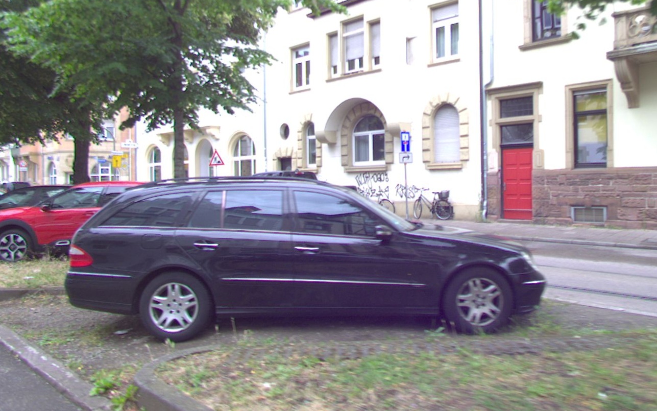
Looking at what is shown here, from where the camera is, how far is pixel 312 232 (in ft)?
15.8

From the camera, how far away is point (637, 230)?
12.3 metres

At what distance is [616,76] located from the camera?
13.0 m

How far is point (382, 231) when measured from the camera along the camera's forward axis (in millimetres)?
4659

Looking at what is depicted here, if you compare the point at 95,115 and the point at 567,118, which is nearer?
the point at 567,118

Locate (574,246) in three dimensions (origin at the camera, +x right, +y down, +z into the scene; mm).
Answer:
(5452, 906, 10832)

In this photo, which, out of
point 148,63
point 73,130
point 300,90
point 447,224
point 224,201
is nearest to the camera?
point 224,201

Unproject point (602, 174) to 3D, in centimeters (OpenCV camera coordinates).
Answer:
(755, -81, 1331)

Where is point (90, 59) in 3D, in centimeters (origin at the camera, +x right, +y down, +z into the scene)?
(-329, -199, 742)

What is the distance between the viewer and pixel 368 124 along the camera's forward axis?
20.9 metres

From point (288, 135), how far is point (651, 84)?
15210 mm

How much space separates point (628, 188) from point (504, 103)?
4.89m

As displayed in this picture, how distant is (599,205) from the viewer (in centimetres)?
1354

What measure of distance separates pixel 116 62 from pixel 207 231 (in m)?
2.78

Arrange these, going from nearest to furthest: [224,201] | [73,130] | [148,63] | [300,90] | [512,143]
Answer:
[224,201], [148,63], [73,130], [512,143], [300,90]

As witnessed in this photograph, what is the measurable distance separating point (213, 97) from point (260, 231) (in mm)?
3123

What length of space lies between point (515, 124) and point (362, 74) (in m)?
6.27

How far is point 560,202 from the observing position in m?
14.2

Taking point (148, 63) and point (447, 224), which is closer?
point (447, 224)

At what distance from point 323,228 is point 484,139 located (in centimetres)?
1262

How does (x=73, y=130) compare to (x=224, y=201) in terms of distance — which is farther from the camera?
(x=73, y=130)

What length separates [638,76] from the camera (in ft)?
40.9

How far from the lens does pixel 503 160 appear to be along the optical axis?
15790 mm
